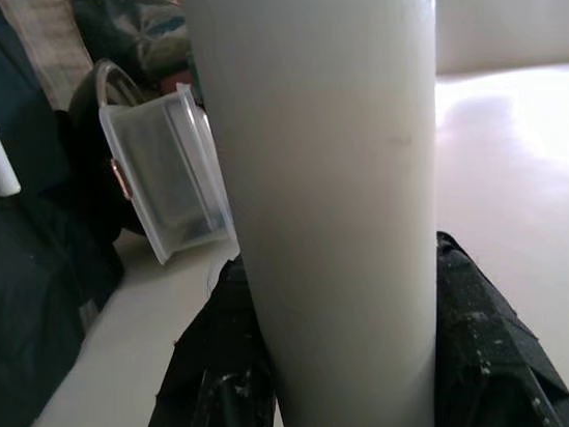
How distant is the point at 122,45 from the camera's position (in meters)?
0.874

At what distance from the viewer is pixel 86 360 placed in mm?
498

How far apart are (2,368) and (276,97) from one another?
1.474 feet

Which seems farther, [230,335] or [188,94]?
[188,94]

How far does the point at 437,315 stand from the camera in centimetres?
6.4

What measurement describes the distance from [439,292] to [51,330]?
50.5 centimetres

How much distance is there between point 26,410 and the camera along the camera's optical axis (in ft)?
1.325

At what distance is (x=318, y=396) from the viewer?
63 millimetres

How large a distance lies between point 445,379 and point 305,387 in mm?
21

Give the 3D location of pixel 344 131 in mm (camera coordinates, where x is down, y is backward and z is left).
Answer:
(-10, -52, -8)

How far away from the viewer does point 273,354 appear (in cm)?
6.5

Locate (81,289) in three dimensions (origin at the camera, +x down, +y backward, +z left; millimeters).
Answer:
(98, -557, 262)

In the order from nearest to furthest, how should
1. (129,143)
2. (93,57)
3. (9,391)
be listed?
(9,391), (129,143), (93,57)

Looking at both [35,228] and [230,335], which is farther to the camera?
[35,228]

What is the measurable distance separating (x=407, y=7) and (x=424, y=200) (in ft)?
0.080

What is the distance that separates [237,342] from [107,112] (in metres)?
0.619

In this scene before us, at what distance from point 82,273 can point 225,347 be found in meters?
0.575

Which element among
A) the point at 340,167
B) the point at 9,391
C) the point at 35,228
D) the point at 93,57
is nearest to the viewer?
the point at 340,167

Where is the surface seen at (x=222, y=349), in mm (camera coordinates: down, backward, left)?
(20, -62, 9)

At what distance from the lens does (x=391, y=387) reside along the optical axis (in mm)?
61

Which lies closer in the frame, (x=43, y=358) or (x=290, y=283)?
(x=290, y=283)

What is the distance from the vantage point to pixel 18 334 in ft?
1.380

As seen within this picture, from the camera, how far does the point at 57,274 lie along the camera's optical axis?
0.515m
